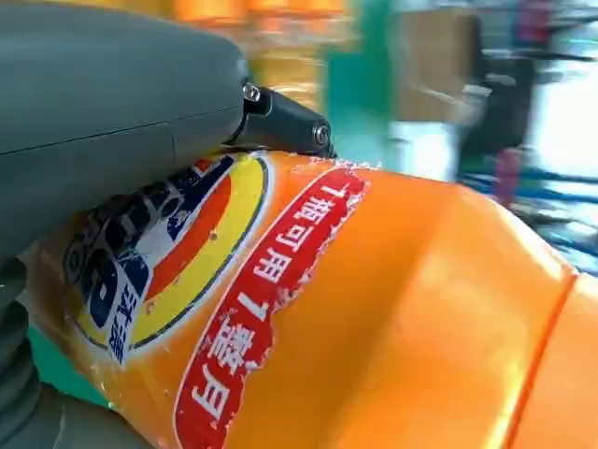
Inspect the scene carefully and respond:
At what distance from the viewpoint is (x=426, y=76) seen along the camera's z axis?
70.7 cm

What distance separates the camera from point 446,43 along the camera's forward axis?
2.233 feet

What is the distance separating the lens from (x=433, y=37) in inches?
27.03

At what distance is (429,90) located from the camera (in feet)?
2.33
